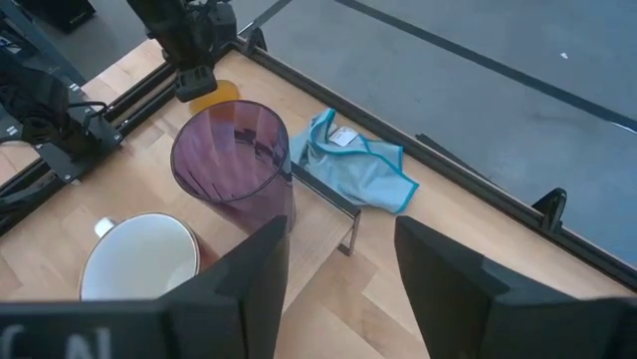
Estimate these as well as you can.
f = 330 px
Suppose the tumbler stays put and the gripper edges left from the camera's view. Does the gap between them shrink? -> Yes
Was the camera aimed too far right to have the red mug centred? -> Yes
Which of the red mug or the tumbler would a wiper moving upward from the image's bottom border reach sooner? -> The red mug
